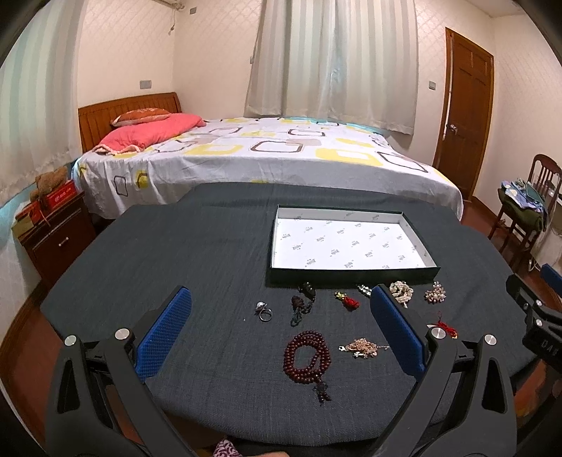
Estimate how far the spot at (x=457, y=278) lies from the spot at (x=261, y=318) in the physical scene.
A: 0.043 m B: 0.196 m C: 0.092 m D: 0.417 m
D
How far is the spot at (x=261, y=318) from me, looking through this camera?
A: 0.139 m B: 0.066 m C: 0.293 m D: 0.031 m
C
Find the distance between the spot at (x=457, y=278) and the camera.
A: 1.062 m B: 1.862 m C: 0.346 m D: 0.606 m
C
Checking: how far is the spot at (x=436, y=141) from my camera right now?
A: 5.096 m B: 1.797 m C: 3.026 m
B
hey which is further back, the spot at (x=246, y=353) or the spot at (x=412, y=258)
A: the spot at (x=246, y=353) B: the spot at (x=412, y=258)
B
How long would a straight line from the spot at (x=436, y=141) to the spot at (x=295, y=193) be?
A: 1.314 m B: 2.168 m C: 3.576 m
B
